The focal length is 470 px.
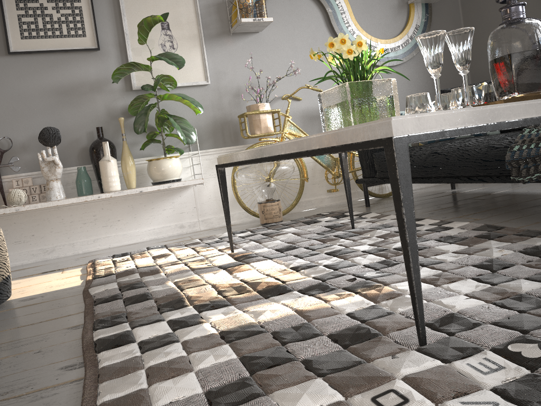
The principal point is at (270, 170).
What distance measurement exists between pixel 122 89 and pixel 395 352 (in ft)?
9.56

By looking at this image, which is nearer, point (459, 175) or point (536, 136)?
point (536, 136)

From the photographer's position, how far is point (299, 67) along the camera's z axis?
12.8 feet

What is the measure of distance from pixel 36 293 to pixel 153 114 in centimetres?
164

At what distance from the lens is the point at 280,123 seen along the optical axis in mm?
3540

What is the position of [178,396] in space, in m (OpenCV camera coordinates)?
(-0.18, 0.44, 0.92)

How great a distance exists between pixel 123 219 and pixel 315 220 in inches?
54.6

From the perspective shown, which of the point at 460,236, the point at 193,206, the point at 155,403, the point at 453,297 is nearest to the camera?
the point at 155,403

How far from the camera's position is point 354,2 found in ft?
13.4

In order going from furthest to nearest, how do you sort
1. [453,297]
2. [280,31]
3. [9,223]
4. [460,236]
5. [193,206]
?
[280,31]
[193,206]
[9,223]
[460,236]
[453,297]

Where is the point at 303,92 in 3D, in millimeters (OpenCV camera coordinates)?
(275, -652, 3897)

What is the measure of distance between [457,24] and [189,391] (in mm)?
4486

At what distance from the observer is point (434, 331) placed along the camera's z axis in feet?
3.45

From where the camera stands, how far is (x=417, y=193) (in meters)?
3.93

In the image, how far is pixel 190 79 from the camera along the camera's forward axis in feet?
11.6

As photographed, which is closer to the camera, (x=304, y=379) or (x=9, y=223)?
(x=304, y=379)

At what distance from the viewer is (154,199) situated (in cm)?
343

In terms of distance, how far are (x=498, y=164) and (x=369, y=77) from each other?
96cm

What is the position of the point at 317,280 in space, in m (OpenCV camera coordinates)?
(0.16, 0.38, 1.60)

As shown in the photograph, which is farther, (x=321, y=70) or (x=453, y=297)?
(x=321, y=70)

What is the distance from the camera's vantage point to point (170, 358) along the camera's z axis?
110 cm

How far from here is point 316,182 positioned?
391 cm

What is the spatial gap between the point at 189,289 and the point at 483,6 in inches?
154
